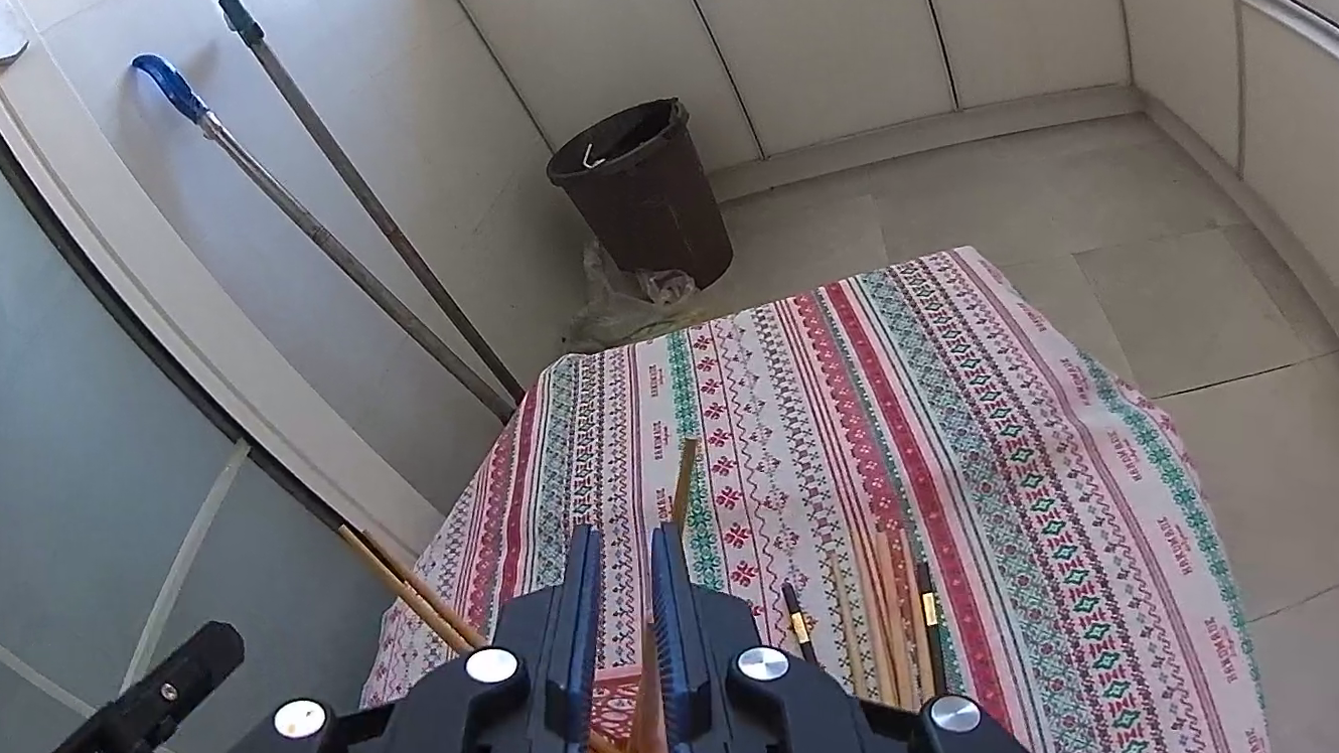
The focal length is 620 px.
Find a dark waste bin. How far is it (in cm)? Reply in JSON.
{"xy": [630, 172], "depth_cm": 90.6}
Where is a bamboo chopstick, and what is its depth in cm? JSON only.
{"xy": [445, 621], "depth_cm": 25.8}
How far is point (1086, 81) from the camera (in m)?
0.816
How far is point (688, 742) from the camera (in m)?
0.069
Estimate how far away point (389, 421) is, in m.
0.700
